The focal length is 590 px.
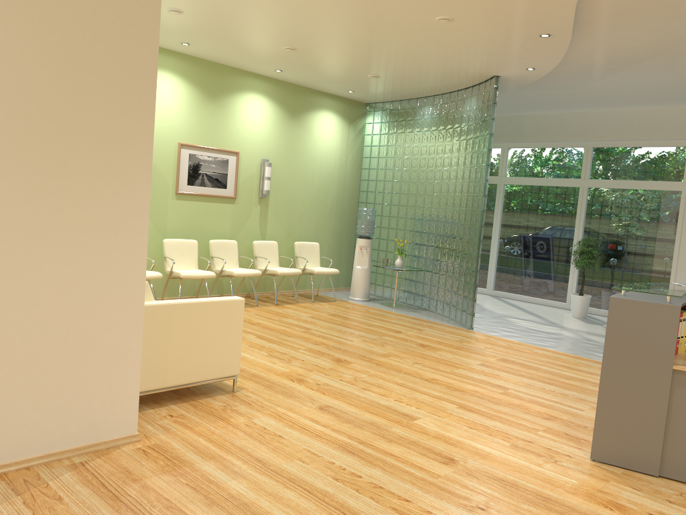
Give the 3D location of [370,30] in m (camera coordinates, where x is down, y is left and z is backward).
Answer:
(-2.37, -0.29, -6.20)

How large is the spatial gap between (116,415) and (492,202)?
377 inches

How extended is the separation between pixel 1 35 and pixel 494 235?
33.1 ft

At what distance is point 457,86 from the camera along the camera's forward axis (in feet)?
28.0

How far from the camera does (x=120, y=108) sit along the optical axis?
3.26m

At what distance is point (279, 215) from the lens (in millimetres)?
9439

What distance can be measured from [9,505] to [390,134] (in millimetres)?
8399

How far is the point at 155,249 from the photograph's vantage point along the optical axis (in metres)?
7.98

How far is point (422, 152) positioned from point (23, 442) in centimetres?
755

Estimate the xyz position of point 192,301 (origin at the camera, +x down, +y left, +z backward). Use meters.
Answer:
(0.31, 1.07, -4.23)

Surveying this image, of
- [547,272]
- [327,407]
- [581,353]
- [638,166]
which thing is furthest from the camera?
[547,272]

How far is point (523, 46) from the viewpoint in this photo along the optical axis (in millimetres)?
6318

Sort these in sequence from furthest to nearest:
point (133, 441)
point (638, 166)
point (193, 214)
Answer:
point (638, 166) > point (193, 214) > point (133, 441)

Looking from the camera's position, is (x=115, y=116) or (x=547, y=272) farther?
(x=547, y=272)

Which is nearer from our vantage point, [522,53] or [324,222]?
[522,53]

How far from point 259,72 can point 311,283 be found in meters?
3.51

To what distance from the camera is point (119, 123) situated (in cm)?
327

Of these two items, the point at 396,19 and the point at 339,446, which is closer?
the point at 339,446

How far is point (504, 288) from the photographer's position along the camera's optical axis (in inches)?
458

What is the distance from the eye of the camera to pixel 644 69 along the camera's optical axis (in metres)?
7.36

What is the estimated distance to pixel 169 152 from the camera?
26.1ft

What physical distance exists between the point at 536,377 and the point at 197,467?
12.2 feet

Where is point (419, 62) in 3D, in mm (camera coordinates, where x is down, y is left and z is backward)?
(-2413, -943, -7367)
